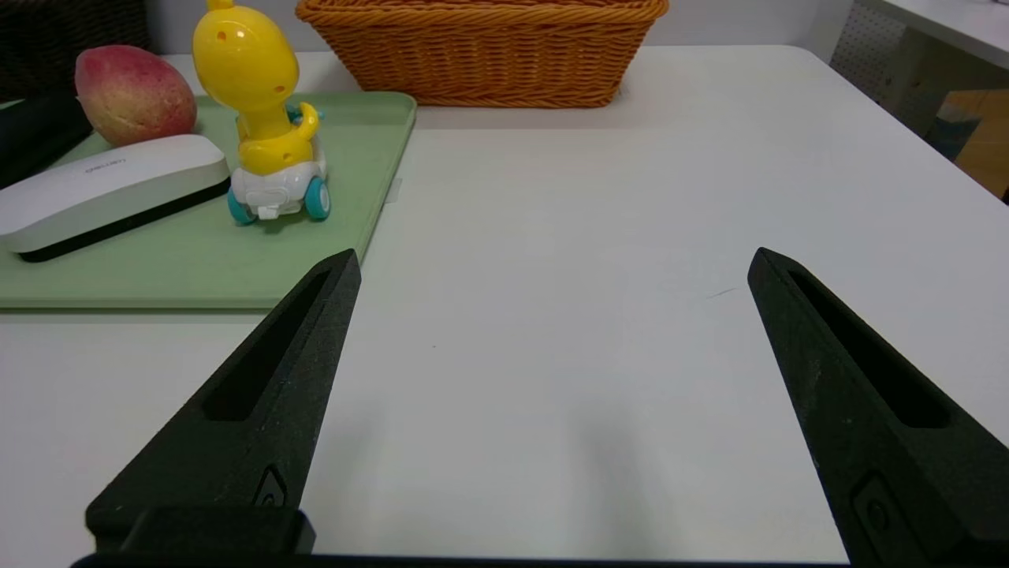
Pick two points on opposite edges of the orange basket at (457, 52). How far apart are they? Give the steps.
True span ≈ 24.2 cm
Edge pixels: (336, 53), (634, 53)
Apparent span = 634 - 336 = 298 px
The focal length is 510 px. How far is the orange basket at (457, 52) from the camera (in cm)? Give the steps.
Distance from the camera = focal length · true span / apparent span = 510 · 24.2 / 298 = 41.4 cm
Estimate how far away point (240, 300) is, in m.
0.263
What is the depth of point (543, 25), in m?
0.377
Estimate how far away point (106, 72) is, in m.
0.353
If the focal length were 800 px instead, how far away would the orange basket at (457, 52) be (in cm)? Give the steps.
Distance from the camera = focal length · true span / apparent span = 800 · 24.2 / 298 = 65.0 cm
